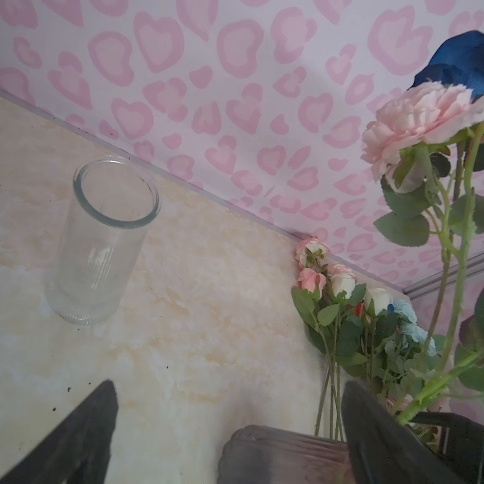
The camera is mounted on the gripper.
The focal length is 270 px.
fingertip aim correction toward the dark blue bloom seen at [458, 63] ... 17.2 centimetres right, then 10.8 centimetres up
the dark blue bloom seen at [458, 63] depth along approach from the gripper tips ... 16.6 centimetres
